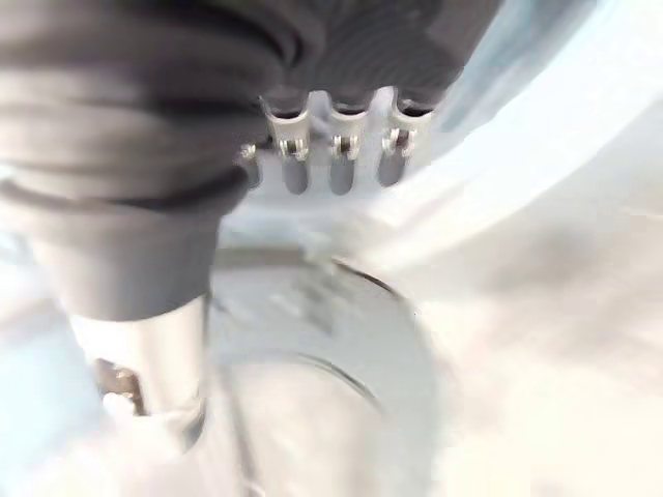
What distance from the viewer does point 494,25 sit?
218 mm

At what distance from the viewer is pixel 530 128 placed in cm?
25.6

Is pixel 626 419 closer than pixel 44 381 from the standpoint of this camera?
No

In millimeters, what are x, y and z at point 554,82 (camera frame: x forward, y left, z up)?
(234, -173, 132)

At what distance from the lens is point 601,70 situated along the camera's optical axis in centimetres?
22.8

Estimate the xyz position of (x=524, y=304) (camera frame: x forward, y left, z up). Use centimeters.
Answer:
(45.9, -29.5, -5.6)

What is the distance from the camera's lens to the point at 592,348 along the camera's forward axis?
0.395m

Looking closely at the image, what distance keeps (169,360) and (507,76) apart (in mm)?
283

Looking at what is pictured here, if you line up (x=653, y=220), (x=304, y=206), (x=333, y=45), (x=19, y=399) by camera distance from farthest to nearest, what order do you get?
1. (x=653, y=220)
2. (x=304, y=206)
3. (x=19, y=399)
4. (x=333, y=45)

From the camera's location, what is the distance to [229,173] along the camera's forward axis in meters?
0.068

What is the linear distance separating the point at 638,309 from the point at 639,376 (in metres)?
0.075

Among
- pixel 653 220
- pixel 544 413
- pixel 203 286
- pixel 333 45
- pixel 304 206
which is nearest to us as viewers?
pixel 333 45

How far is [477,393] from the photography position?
0.515 metres

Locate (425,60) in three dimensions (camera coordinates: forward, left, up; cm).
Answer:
(7.9, -2.7, 5.0)

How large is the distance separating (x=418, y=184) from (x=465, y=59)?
20.5cm

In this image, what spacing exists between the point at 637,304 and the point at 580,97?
0.262 meters

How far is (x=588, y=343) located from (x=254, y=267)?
1.377ft

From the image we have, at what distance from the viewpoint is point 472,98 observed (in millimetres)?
248

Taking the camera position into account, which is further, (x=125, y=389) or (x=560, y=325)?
(x=560, y=325)

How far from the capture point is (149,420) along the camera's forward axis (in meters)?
0.119

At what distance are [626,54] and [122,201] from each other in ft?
1.074

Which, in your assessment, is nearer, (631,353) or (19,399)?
(19,399)

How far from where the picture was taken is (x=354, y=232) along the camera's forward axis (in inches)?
11.28
